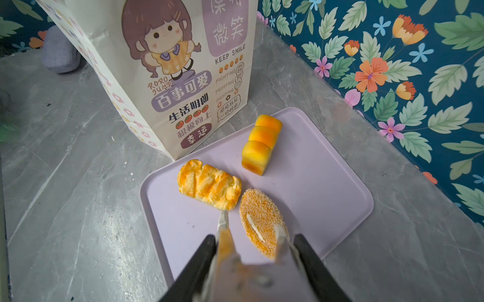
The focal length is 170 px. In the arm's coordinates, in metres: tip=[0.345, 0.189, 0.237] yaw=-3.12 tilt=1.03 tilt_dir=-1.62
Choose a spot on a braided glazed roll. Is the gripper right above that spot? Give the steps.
Braided glazed roll: at (209, 185)
Spot straight below the gripper: (233, 254)
Gap right in the picture ≈ -0.048 m
Gap up in the picture ≈ 0.091 m
Picture right, in the arm's axes = (cos(yaw), sin(yaw)) = (cos(-3.12), sin(-3.12)) = (-1.000, -0.022)
Picture up, in the arm's axes = (-sin(yaw), cos(yaw)) = (0.022, -1.000)
Move = gap right × picture right + gap up × picture up = -0.048 × (-1.000, -0.022) + 0.091 × (0.022, -1.000) = (0.050, -0.090) m
New position = tip + move = (0.345, 0.189) + (0.050, -0.090) = (0.395, 0.099) m
Length of the move = √(0.050² + (-0.090)²) = 0.103 m
Lined up (within 0.02 m)? 0.103 ≥ 0.02, so no
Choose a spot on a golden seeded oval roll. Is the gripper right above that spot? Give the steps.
Golden seeded oval roll: at (259, 216)
Spot straight below the gripper: (233, 254)
Gap right in the picture ≈ 0.034 m
Gap up in the picture ≈ 0.046 m
Picture right, in the arm's axes = (cos(yaw), sin(yaw)) = (cos(-3.12), sin(-3.12)) = (-1.000, -0.022)
Picture up, in the arm's axes = (-sin(yaw), cos(yaw)) = (0.022, -1.000)
Move = gap right × picture right + gap up × picture up = 0.034 × (-1.000, -0.022) + 0.046 × (0.022, -1.000) = (-0.033, -0.047) m
New position = tip + move = (0.345, 0.189) + (-0.033, -0.047) = (0.312, 0.142) m
Length of the move = √((-0.033)² + (-0.047)²) = 0.057 m
Lined up (within 0.02 m)? 0.057 ≥ 0.02, so no
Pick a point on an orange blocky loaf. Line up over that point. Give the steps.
Orange blocky loaf: at (259, 144)
Spot straight below the gripper: (233, 254)
Gap right in the picture ≈ 0.031 m
Gap up in the picture ≈ 0.154 m
Picture right, in the arm's axes = (cos(yaw), sin(yaw)) = (cos(-3.12), sin(-3.12)) = (-1.000, -0.022)
Picture up, in the arm's axes = (-sin(yaw), cos(yaw)) = (0.022, -1.000)
Move = gap right × picture right + gap up × picture up = 0.031 × (-1.000, -0.022) + 0.154 × (0.022, -1.000) = (-0.028, -0.155) m
New position = tip + move = (0.345, 0.189) + (-0.028, -0.155) = (0.317, 0.034) m
Length of the move = √((-0.028)² + (-0.155)²) = 0.158 m
Lined up before moving (within 0.02 m)? 0.158 ≥ 0.02, so no
